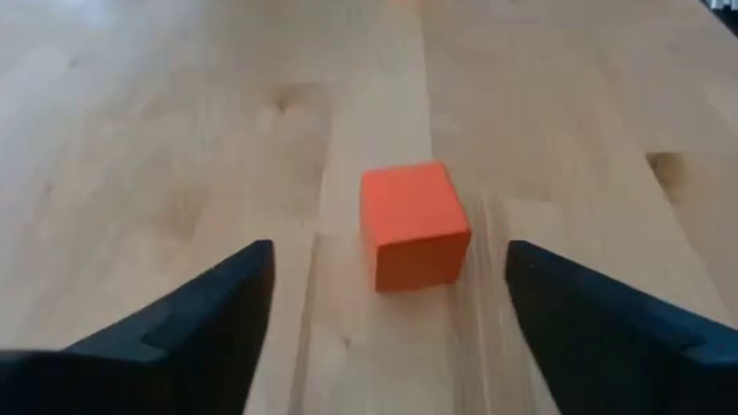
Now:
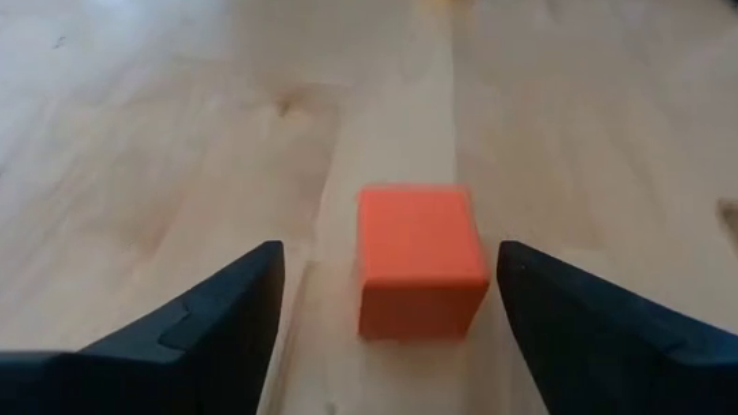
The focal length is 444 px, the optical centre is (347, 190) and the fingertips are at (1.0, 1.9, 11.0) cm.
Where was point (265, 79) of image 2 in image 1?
[260, 82]
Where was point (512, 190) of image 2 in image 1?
[480, 156]
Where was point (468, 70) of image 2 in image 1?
[439, 55]
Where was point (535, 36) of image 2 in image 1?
[496, 19]
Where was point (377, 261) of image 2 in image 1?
[379, 229]
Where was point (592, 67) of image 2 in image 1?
[548, 44]
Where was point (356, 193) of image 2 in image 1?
[357, 175]
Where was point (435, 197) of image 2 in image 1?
[421, 172]
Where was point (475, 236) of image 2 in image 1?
[455, 198]
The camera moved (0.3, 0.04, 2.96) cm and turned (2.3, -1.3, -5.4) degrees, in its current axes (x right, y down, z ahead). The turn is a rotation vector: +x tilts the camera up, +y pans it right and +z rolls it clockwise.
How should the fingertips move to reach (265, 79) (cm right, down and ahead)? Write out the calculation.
Match in image 1: (260, 82)
Lens distortion: small
With the camera's turn undone = (260, 82) rotated by (-2.3, 1.3, 5.4) degrees = (281, 94)
Disparity in x = 281 - 265 = 16 px
Pixels from centre = 281 - 347 = -66 px
Depth = (focal length × move right - pixels from centre × move ahead) / disparity = (444 × 0.3 - (-66) × 2.96) / 16 = (133.2 - (-195.36)) / 16 = 328.56 / 16 = 20.5 cm
Right of the camera = (x - centre x) × depth / focal length = (265 - 347) × 20.5 / 444 = -3.8 cm
Down from the camera = (y - centre y) × depth / focal length = (79 - 190) × 20.5 / 444 = -5.1 cm
From the fingertips = (right, down, depth) - fingertips = (-3.8, -5.1, 20.5) - (1.0, 1.9, 11.0) = (-4.8, -7.0, 9.5) cm
Between the fingers? no
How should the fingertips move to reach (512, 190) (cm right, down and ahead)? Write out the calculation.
Match in image 1: (480, 156)
Lens distortion: small
With the camera's turn undone = (480, 156) rotated by (-2.3, 1.3, 5.4) degrees = (493, 187)
Disparity in x = 493 - 512 = -19 px
Pixels from centre = 493 - 347 = 146 px
Depth = (focal length × move right - pixels from centre × move ahead) / disparity = (444 × 0.3 - 146 × 2.96) / (-19) = (133.2 - 432.16) / (-19) = -298.96 / (-19) = 15.7 cm
Right of the camera = (x - centre x) × depth / focal length = (512 - 347) × 15.7 / 444 = 5.8 cm
Down from the camera = (y - centre y) × depth / focal length = (190 - 190) × 15.7 / 444 = 0.0 cm
From the fingertips = (right, down, depth) - fingertips = (5.8, 0.0, 15.7) - (1.0, 1.9, 11.0) = (4.8, -1.9, 4.7) cm
Between the fingers? no
